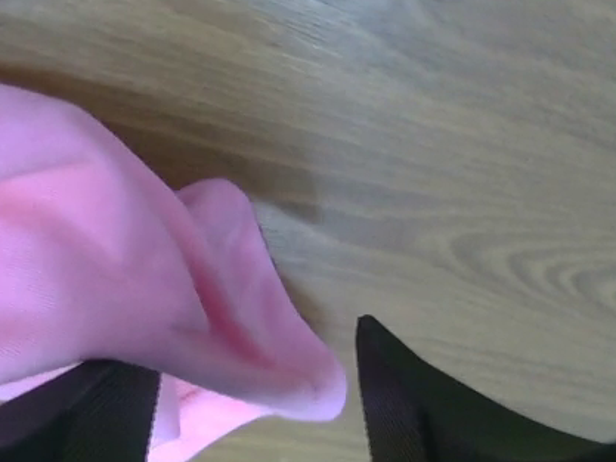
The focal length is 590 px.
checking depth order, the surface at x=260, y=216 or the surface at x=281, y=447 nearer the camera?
surface at x=260, y=216
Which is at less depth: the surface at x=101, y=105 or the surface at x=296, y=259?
surface at x=101, y=105
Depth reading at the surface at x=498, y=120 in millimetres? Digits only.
169
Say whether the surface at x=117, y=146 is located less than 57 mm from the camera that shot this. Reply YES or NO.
NO.
